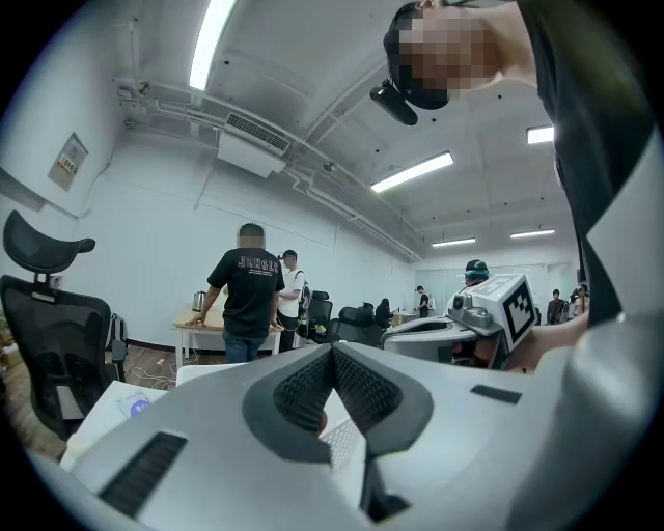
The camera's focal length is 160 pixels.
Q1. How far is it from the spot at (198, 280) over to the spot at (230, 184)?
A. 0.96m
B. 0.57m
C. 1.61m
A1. C

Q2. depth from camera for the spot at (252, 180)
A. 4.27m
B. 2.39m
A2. B

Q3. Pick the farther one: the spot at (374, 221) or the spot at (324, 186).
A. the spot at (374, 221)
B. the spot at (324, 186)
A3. A

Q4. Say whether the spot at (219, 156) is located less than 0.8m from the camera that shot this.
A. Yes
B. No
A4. B

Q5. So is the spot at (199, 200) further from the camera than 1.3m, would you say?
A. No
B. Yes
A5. B

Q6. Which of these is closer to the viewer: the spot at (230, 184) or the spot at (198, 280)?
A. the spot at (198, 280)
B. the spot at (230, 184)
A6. A

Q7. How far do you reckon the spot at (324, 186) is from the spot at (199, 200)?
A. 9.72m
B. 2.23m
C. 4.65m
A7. B

